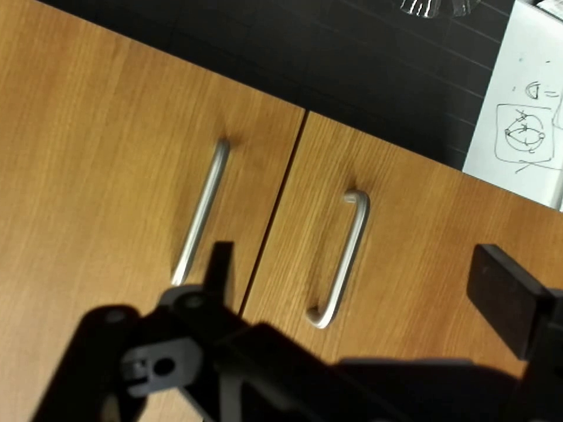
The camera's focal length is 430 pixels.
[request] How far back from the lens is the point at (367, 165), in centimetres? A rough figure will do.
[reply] 33 centimetres
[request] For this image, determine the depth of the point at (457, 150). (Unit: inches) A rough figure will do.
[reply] 29 inches
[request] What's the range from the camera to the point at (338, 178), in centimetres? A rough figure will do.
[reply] 33 centimetres
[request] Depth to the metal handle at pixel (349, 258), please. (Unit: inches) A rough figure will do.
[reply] 12 inches
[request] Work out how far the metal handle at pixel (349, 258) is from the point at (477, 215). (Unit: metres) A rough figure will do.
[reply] 0.14 metres
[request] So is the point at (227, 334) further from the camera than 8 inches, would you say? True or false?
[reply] false
